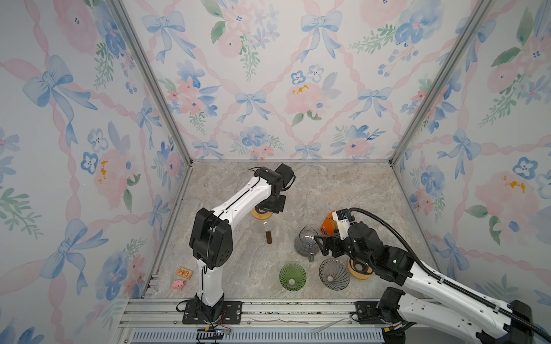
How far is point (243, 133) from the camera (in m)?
1.15
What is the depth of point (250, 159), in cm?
128.6
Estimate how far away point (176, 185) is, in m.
1.18
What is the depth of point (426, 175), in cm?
101.6
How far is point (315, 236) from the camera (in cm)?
73.6
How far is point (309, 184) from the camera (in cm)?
114.9
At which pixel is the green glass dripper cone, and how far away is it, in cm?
(292, 277), 82.7 cm
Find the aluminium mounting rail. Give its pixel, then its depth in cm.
(321, 317), 75.4 cm
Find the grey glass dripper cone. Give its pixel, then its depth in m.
(333, 273), 0.820 m
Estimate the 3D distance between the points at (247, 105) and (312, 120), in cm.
33.1
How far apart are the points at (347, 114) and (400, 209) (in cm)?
53.6
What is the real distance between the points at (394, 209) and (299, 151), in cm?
57.9
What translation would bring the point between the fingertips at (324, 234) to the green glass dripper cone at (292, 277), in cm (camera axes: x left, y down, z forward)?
11.2, 17.9, 5.3
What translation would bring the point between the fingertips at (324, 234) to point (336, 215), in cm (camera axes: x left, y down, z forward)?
-2.1, -8.0, -8.3
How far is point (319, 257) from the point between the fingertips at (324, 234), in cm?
17.3
